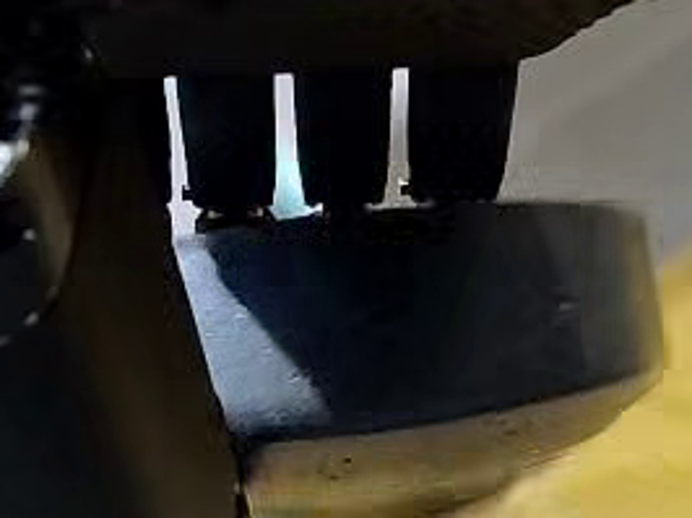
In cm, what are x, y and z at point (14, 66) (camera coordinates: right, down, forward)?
(-2.3, -1.4, 5.3)

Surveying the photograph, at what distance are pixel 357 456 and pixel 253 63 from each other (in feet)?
0.158

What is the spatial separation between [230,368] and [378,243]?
0.079ft

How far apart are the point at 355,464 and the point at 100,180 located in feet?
0.168

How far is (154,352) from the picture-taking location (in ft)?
0.204

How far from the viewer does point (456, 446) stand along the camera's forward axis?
95mm

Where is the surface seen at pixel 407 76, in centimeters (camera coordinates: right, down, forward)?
(0.9, -3.0, 13.0)

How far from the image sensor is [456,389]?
0.093 m

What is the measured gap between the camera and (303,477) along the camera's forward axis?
0.305 feet

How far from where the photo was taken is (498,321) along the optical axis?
0.098 m

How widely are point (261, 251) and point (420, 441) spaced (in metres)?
0.029

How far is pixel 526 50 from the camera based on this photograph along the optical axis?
3.11 inches

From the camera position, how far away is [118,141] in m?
0.059

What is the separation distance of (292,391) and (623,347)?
0.142ft

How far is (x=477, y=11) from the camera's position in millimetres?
63

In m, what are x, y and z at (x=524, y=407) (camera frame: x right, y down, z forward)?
(0.020, 0.017, 0.095)

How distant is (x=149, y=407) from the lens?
0.202ft

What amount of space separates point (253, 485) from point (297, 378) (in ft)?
0.046
